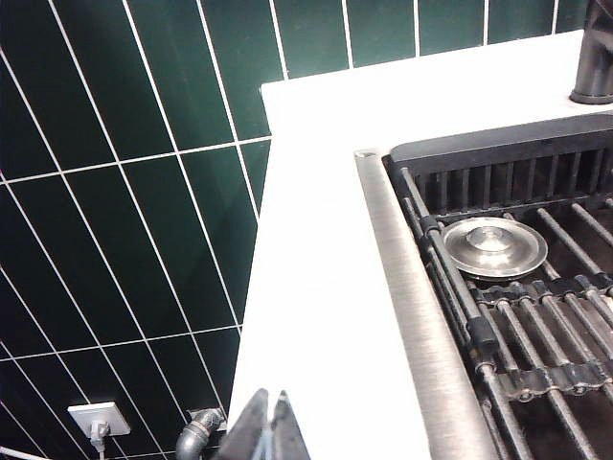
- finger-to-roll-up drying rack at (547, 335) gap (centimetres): 25.4
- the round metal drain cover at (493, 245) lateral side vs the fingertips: right
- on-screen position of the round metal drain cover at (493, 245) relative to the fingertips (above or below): above
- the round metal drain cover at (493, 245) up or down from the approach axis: down
